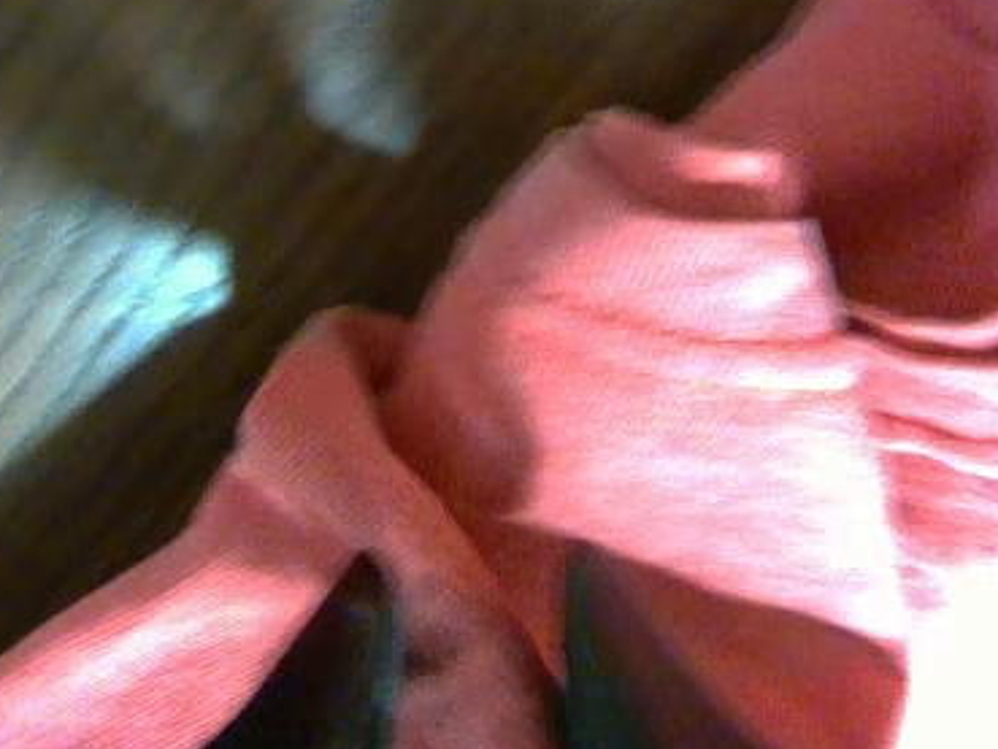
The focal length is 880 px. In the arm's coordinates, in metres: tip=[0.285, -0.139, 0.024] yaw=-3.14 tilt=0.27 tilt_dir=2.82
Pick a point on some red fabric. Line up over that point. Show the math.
Red fabric: pixel (831, 306)
Where the gripper would land: (469, 615)
Offset right in the image ≈ 0.035 m
Offset up in the image ≈ 0.035 m
Image right, in the arm's axes = (cos(yaw), sin(yaw)) = (cos(-3.14), sin(-3.14)) = (-1.000, -0.002)
Image up, in the arm's axes = (-sin(yaw), cos(yaw)) = (0.002, -1.000)
Move = offset right · image right + offset up · image up = 0.035 · (-1.000, -0.002) + 0.035 · (0.002, -1.000) = (-0.035, -0.035) m
New position = tip + move = (0.285, -0.139) + (-0.035, -0.035) = (0.250, -0.174) m
Distance to move = √((-0.035)² + (-0.035)²) = 0.049 m
Lined up before moving (within 0.02 m)? 0.049 ≥ 0.02, so no
